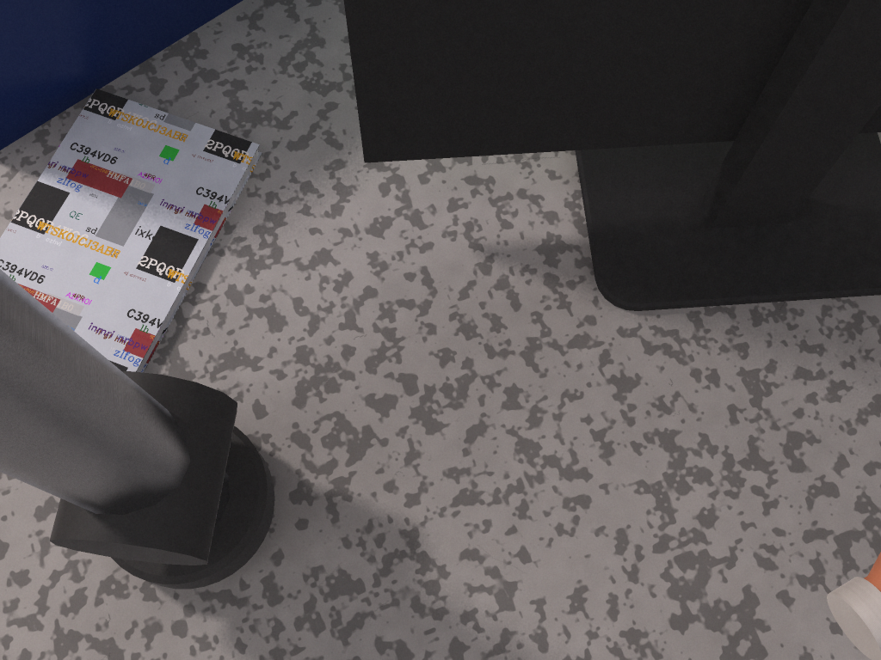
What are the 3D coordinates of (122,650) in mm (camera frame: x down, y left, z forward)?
(187, 185, 517)

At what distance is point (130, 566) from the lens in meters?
0.501

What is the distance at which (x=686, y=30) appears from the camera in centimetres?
45.9

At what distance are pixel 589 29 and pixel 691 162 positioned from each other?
20.9 cm

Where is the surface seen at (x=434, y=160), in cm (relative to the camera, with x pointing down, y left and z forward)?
(-12.3, 0.4, 64.2)

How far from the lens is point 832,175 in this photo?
629mm

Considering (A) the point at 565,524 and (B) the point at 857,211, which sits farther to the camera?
(B) the point at 857,211

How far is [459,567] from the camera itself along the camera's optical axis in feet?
1.759

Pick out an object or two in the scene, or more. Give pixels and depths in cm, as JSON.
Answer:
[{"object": "book", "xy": [125, 223], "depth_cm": 60.8}]

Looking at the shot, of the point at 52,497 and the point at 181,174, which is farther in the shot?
the point at 181,174

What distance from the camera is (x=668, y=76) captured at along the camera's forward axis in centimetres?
49.3

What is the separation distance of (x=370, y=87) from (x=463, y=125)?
6.6 centimetres

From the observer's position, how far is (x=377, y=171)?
0.638 m

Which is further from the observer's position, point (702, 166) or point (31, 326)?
point (702, 166)

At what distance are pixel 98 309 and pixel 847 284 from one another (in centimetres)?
49.9

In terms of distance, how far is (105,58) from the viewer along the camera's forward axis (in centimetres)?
64.3

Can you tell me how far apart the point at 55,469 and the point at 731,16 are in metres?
0.381

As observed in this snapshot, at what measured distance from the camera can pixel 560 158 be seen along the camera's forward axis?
644 millimetres
